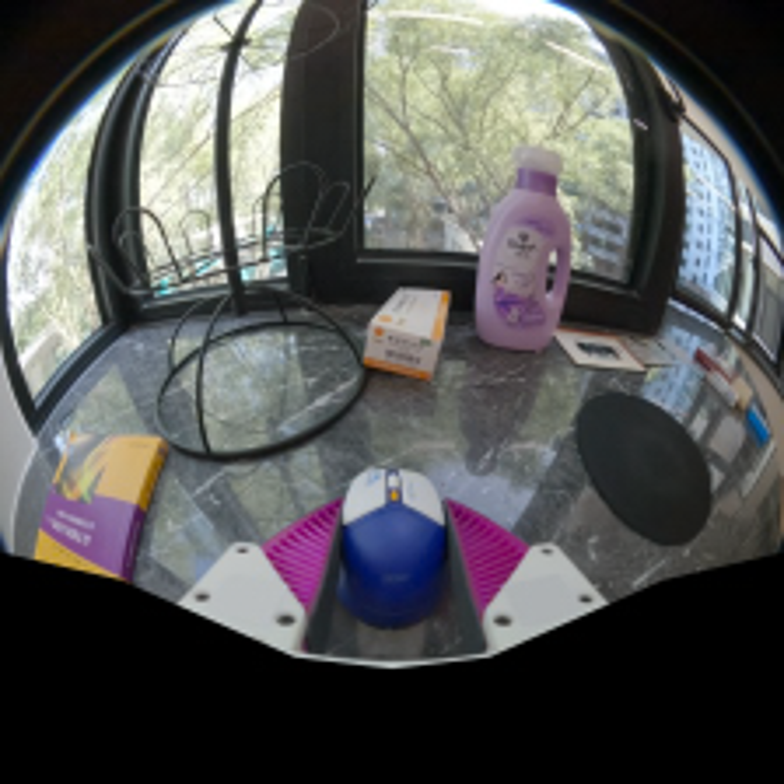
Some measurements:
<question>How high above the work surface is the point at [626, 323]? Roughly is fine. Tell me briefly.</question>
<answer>The point at [626, 323] is 19 millimetres above the work surface.</answer>
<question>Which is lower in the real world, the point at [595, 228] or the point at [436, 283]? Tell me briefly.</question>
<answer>Of the point at [595, 228] and the point at [436, 283], the point at [436, 283] is lower.</answer>
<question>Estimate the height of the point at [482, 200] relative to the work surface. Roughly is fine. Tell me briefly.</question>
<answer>Relative to the work surface, the height of the point at [482, 200] is 185 millimetres.</answer>
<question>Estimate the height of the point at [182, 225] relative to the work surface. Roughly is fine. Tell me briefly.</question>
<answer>Measured up from the work surface, the point at [182, 225] is at 187 millimetres.</answer>
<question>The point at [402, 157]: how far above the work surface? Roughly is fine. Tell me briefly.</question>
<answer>The point at [402, 157] is 250 millimetres above the work surface.</answer>
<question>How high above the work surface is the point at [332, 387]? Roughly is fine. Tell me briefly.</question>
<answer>Relative to the work surface, the height of the point at [332, 387] is 0 millimetres.</answer>
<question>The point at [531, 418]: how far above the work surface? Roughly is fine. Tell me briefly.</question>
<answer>The point at [531, 418] is 0 millimetres above the work surface.</answer>
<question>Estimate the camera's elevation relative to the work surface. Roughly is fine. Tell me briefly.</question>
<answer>The camera is 189 millimetres above the work surface.</answer>
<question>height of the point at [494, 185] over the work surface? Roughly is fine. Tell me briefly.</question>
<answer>Relative to the work surface, the height of the point at [494, 185] is 216 millimetres.</answer>
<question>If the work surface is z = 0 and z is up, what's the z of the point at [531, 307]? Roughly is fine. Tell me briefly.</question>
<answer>The point at [531, 307] is 64 millimetres above the work surface.</answer>
